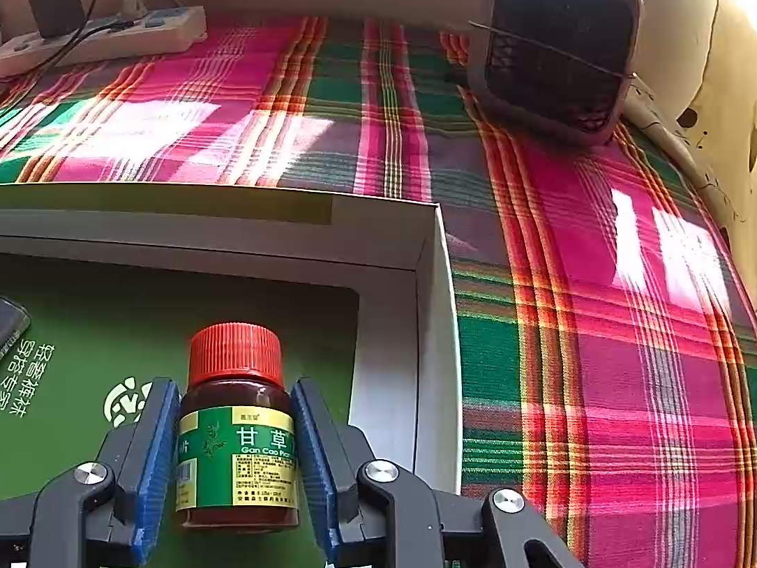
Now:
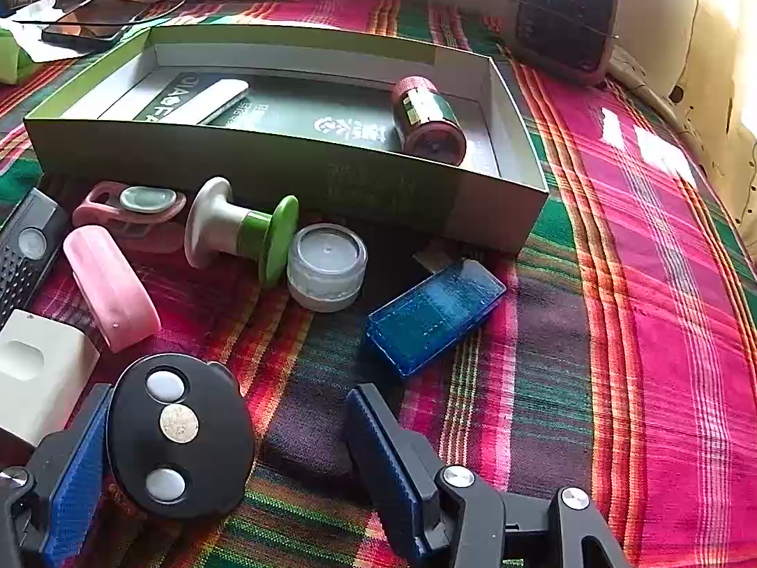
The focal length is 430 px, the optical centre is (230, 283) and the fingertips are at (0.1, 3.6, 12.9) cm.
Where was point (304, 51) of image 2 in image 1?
[128, 218]
